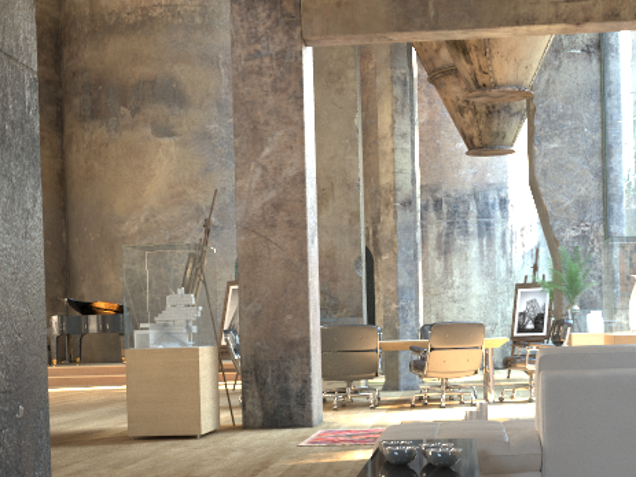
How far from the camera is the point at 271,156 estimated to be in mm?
10478

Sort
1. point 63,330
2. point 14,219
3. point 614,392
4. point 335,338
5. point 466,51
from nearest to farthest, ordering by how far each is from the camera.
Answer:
1. point 14,219
2. point 614,392
3. point 335,338
4. point 466,51
5. point 63,330

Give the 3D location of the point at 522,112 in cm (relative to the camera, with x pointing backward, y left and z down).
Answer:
(-1941, -326, -199)

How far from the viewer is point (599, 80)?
16588 mm

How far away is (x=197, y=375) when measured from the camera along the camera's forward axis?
31.1ft

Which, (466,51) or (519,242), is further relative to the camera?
(519,242)

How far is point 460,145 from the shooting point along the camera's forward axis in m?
23.8

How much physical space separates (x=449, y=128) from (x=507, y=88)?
913 centimetres

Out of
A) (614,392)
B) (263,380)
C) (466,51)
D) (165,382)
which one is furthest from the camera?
(466,51)

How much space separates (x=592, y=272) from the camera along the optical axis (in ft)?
53.8

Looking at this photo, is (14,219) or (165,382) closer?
(14,219)

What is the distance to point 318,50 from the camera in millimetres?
17598

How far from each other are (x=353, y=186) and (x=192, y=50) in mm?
8357

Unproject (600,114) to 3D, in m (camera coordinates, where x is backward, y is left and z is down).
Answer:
(-16.56, -3.85, -1.66)

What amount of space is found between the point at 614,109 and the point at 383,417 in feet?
55.0

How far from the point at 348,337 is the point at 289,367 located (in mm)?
2109

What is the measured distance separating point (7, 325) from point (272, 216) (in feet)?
22.9

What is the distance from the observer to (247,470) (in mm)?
7082

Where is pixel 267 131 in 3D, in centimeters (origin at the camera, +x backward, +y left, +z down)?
(-1049, 43, -90)

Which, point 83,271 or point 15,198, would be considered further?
point 83,271

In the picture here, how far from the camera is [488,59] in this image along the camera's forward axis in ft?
48.0

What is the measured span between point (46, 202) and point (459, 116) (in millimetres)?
10376

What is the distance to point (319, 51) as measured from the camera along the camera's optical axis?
17.6m
